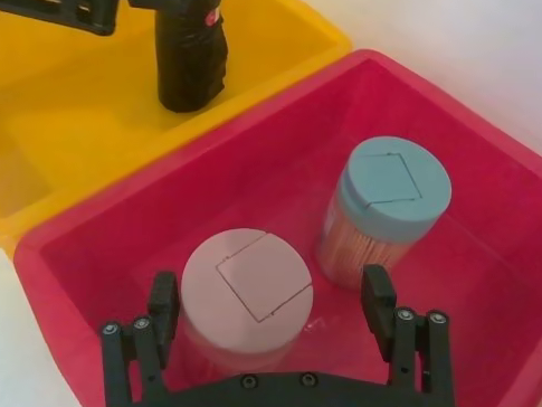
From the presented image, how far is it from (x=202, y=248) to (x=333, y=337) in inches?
4.46

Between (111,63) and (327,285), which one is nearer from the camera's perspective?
(327,285)

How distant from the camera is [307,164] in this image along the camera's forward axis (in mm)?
307

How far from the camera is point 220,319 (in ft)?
0.518

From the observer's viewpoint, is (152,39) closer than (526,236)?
No

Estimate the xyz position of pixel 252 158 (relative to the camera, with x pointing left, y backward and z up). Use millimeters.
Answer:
(11, -257, 27)

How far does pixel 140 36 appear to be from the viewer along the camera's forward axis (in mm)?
354

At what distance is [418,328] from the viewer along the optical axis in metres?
0.148

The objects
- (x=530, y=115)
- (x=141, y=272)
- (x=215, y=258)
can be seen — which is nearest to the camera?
(x=215, y=258)

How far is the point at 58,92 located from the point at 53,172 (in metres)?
0.074

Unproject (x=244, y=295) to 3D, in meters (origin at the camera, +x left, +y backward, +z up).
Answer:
(0.010, -0.164, -0.034)

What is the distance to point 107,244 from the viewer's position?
0.692 feet

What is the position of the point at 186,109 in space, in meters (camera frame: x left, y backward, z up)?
(0.062, -0.317, 0.069)

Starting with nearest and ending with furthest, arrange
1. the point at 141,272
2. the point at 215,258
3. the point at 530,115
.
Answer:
the point at 215,258 → the point at 141,272 → the point at 530,115

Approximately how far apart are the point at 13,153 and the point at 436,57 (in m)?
0.307

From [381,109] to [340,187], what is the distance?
0.107m

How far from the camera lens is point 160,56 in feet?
0.942

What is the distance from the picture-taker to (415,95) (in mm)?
276

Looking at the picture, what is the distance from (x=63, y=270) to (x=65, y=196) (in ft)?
0.109

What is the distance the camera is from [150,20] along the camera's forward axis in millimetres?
353

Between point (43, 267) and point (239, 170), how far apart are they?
121mm

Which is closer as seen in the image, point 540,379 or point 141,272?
point 540,379

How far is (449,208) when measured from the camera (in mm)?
297
